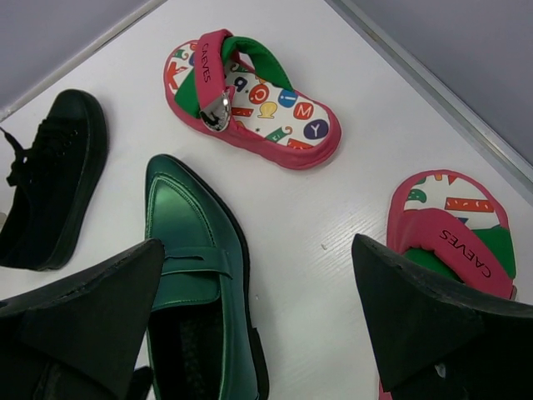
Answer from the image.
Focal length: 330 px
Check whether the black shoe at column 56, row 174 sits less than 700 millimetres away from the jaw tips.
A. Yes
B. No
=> A
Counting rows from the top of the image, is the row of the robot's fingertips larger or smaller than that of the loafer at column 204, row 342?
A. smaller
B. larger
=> A
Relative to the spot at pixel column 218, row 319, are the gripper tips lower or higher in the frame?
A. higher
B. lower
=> A
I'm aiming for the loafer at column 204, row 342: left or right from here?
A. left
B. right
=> A
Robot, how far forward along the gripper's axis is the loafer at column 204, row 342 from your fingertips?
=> 21 millimetres.
